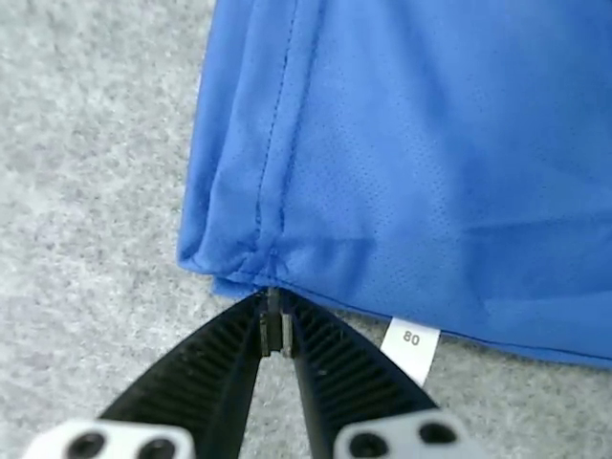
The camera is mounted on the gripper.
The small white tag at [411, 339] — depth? Approx. 13.3 centimeters
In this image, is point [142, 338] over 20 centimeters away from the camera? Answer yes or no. No
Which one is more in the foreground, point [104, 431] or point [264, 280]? Point [104, 431]
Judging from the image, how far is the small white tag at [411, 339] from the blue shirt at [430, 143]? Approx. 5.9 centimeters
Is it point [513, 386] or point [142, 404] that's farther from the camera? Point [513, 386]
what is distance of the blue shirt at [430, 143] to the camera Approx. 12.1 centimeters
